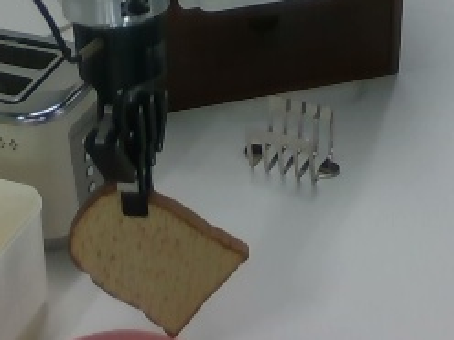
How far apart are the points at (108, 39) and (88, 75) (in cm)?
4.0
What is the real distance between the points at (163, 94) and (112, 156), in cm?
10.9
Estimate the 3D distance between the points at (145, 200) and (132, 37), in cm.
15.4
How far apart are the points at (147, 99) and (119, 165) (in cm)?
6.7
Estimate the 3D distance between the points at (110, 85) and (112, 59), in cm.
2.2
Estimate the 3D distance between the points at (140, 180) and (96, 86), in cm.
9.8
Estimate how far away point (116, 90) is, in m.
0.891
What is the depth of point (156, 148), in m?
0.969
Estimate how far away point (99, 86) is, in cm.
89.5
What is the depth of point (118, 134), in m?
0.914
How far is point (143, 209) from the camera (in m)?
0.953
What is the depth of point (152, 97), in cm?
93.3
